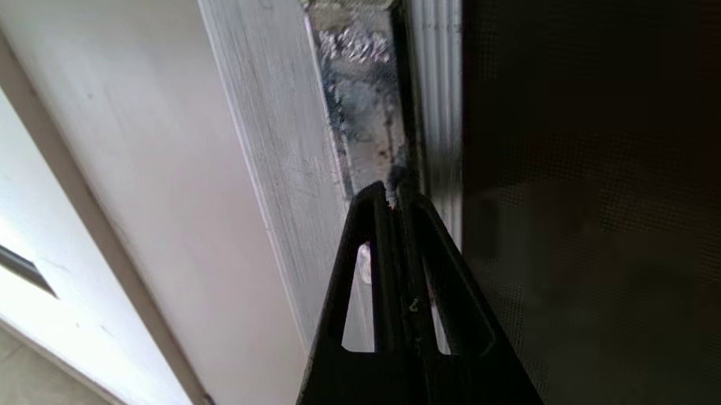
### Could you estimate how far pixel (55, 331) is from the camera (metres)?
1.47

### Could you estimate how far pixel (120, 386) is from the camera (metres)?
1.43

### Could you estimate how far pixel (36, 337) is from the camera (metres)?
1.72

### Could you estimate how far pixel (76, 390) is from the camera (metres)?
1.71

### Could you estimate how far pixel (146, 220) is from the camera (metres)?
0.73

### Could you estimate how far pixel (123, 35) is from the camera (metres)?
0.49

